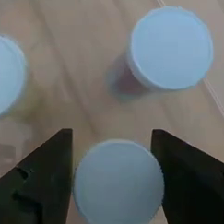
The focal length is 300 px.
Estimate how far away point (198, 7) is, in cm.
16.8
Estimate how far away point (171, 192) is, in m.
0.087
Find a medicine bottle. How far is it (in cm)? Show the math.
Location: (171, 47)
Opposite edges: (149, 12), (165, 90)
Apparent size = sqrt((165 - 149)^2 + (90 - 12)^2) = 80 px
Actual size: about 2.5 cm
Distance = focal length * actual size / apparent size = 300 * 2.5 / 80 = 9.4 cm
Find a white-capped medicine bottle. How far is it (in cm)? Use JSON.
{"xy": [118, 184], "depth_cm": 8.4}
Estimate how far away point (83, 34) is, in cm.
16.0
